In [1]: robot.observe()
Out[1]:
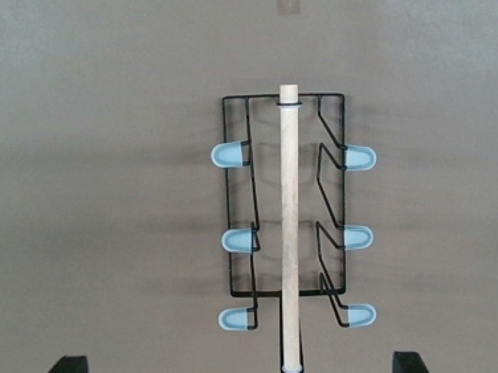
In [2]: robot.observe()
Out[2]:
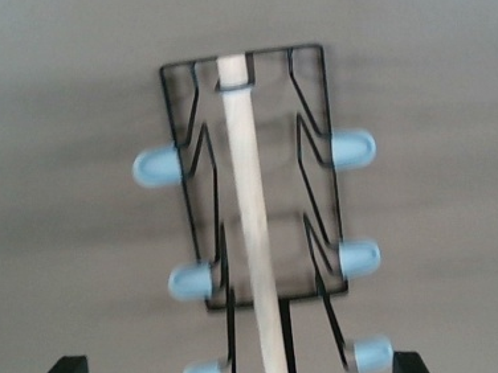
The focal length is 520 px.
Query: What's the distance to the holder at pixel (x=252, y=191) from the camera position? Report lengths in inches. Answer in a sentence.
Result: The holder at pixel (x=252, y=191) sits about 10.5 inches away.
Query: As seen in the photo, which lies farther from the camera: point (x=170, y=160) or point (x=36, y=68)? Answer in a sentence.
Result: That's point (x=36, y=68).
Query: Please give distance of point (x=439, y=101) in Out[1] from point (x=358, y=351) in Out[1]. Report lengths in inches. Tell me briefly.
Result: ~12.1 inches
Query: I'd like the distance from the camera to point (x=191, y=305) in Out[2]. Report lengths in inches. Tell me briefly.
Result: Maybe 19.3 inches.
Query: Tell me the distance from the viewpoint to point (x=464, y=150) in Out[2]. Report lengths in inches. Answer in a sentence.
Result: Point (x=464, y=150) in Out[2] sits about 17.1 inches away.
